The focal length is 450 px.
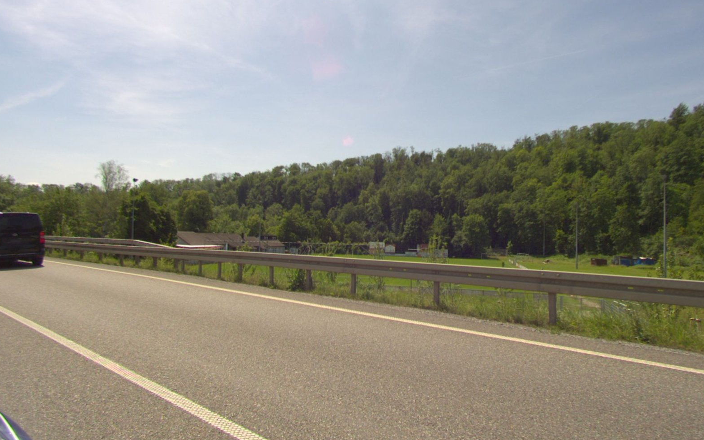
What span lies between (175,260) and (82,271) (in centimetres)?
379

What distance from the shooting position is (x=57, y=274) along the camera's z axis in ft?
45.8

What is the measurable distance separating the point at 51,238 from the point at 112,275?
10.9 feet

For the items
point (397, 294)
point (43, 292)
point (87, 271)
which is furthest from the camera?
point (397, 294)

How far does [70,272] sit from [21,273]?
1.45 meters

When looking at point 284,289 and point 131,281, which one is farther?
point 284,289

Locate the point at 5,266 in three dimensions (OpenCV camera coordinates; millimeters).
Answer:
(-10815, 1403, 14363)

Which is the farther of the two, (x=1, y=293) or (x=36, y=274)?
(x=36, y=274)

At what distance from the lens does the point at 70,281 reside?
481 inches

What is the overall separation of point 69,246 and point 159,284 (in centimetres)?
1100

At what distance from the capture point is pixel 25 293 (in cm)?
1001

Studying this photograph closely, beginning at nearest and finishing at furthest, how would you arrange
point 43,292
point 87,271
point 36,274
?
point 43,292 < point 36,274 < point 87,271

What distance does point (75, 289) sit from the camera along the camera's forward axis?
10515mm

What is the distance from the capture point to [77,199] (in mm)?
73405

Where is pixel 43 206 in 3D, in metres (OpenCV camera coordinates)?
(-47.44, -2.09, 70.43)

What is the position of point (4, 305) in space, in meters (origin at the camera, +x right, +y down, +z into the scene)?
(-6.46, 1.54, 8.57)

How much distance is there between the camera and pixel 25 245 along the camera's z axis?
1469 centimetres

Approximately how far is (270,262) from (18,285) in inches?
253

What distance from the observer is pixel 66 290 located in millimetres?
10514

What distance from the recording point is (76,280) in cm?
1215

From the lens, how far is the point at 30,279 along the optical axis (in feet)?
41.6

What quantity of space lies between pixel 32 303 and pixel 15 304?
266 millimetres

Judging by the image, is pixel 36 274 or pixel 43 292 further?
pixel 36 274
